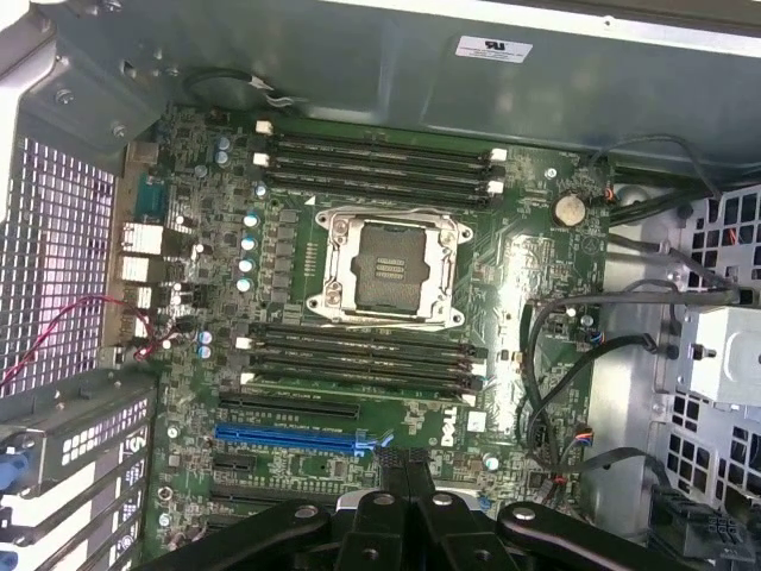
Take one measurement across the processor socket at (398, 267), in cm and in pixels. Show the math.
True size ≈ 8.4 cm
Opposite edges: (326, 260), (453, 273)
Size in the image = √((453 − 326)² + (273 − 260)²) = 128 px
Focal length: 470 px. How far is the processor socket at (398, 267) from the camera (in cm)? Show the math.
Depth = focal length × true size ÷ size in the image = 470 × 8.4 ÷ 128 = 30.8 cm
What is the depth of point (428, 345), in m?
0.311
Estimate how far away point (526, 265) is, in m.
0.315
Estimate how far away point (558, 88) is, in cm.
23.0
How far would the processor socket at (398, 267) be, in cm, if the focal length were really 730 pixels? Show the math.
Depth = focal length × true size ÷ size in the image = 730 × 8.4 ÷ 128 = 47.9 cm
